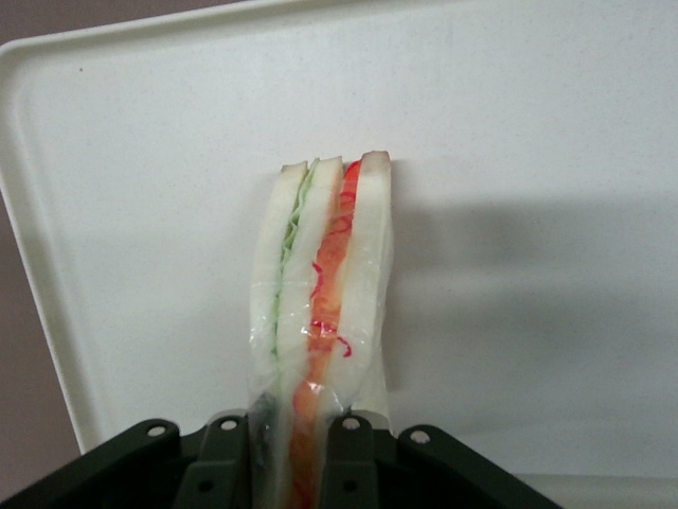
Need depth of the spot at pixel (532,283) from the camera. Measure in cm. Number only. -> 20.0
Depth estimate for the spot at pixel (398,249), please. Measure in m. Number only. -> 0.205
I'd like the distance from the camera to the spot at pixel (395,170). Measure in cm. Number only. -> 19.5
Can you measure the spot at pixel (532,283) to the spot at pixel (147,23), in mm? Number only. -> 222
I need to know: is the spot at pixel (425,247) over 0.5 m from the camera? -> No.
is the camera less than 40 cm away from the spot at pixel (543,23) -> Yes.
